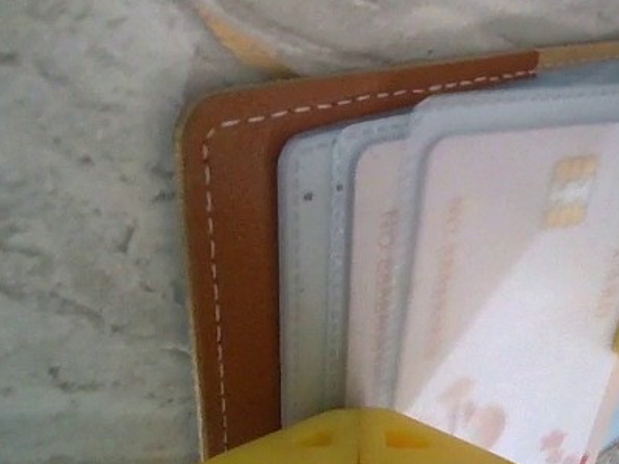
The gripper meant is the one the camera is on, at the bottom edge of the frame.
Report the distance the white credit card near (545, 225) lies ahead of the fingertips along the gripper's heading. approx. 1.4 cm
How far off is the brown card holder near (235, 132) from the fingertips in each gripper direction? left: 1.3 cm, up: 5.2 cm, back: 0.7 cm
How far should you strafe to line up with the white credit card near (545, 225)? right: 2.8 cm
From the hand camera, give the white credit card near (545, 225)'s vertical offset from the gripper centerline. up: 3.1 cm
